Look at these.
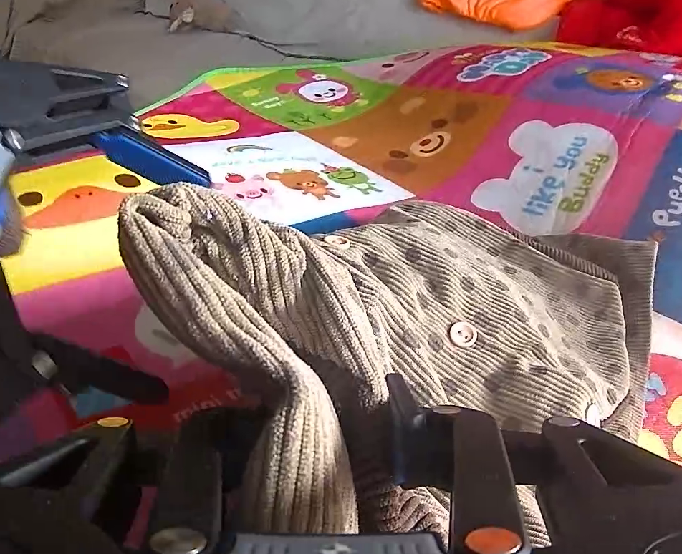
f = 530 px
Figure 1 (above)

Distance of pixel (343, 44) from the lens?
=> 139.5 cm.
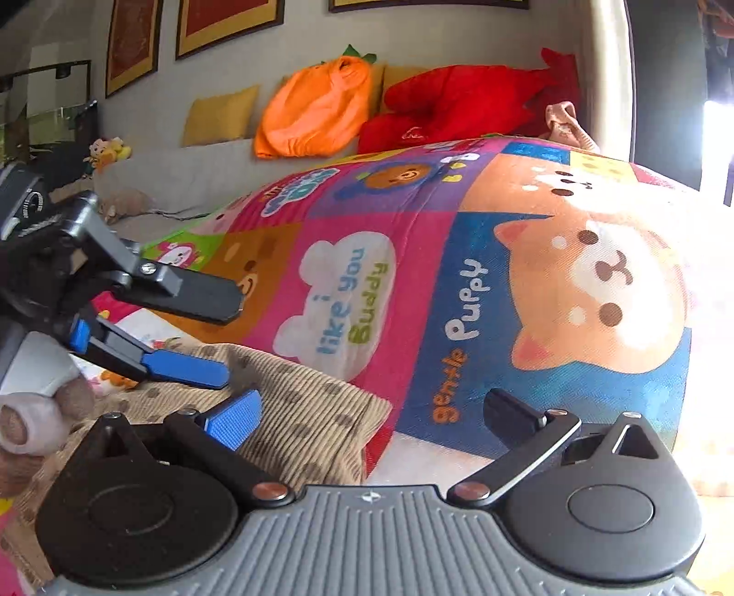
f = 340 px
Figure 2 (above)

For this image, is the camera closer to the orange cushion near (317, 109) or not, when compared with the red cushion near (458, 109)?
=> No.
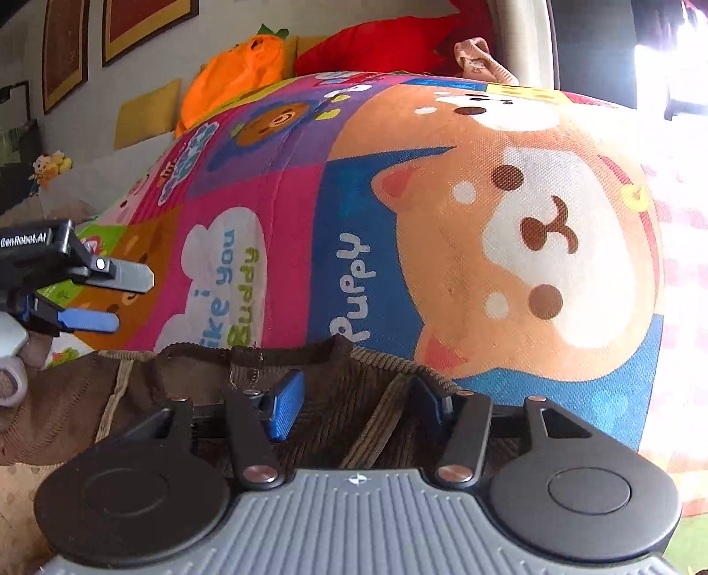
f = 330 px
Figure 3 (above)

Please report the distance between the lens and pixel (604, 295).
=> 12.7 cm.
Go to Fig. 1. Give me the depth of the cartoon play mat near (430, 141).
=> 61.4 cm.
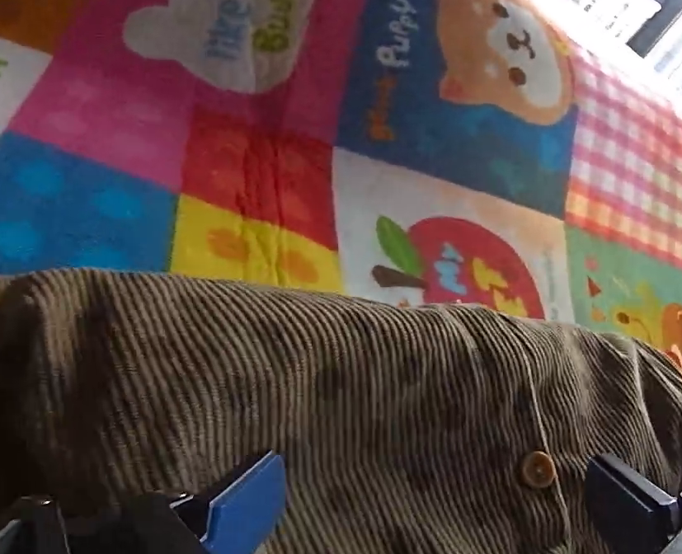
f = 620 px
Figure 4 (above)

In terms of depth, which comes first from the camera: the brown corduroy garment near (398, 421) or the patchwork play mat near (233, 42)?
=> The brown corduroy garment.
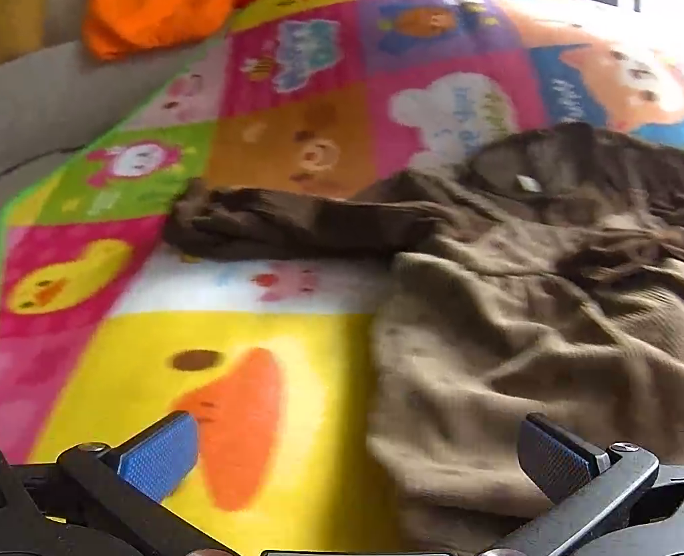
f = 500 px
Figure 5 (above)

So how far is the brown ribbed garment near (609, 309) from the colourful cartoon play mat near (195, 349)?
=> 26.3 cm.
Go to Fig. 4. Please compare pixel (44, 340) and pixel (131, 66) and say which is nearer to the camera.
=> Pixel (44, 340).
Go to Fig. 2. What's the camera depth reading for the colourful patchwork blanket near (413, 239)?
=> 31.8 cm.
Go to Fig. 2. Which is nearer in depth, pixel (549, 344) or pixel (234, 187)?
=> Pixel (549, 344).
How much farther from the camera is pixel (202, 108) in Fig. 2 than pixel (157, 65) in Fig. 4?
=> 84.4 cm.
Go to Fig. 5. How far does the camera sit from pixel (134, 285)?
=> 38.9 cm.
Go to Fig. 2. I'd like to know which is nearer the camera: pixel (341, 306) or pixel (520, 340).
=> Pixel (520, 340).
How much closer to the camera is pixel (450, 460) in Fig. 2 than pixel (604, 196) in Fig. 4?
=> 29.1 cm.
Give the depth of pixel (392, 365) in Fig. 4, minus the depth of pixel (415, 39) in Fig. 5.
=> -40.2 cm.
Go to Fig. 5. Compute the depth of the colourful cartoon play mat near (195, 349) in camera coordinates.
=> 30.1 cm.
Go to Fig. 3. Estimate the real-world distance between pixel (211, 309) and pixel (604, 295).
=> 28.1 cm.
